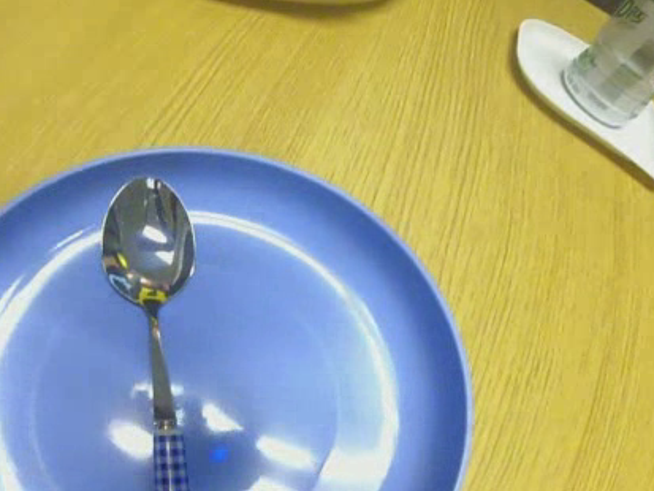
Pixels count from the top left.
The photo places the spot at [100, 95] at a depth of 23.6 cm.
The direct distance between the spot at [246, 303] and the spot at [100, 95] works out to 15.0 cm.
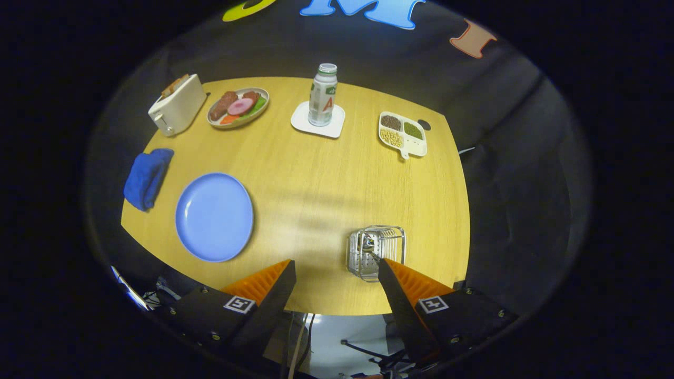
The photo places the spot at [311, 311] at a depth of 25.3 cm.
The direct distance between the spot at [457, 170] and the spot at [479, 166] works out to 25.5 cm.
